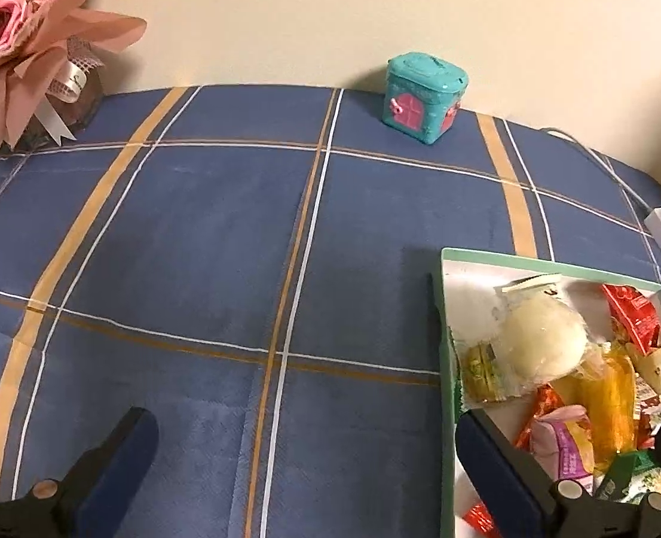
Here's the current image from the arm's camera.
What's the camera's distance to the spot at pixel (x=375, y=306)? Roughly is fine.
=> 0.28 m.
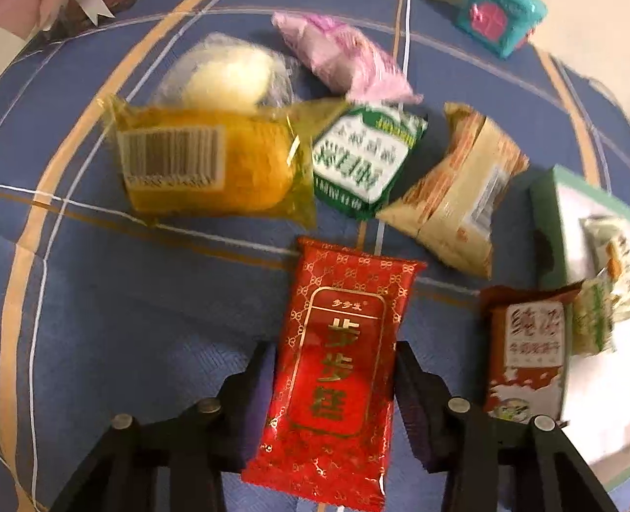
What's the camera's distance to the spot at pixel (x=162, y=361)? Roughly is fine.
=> 0.12 m.
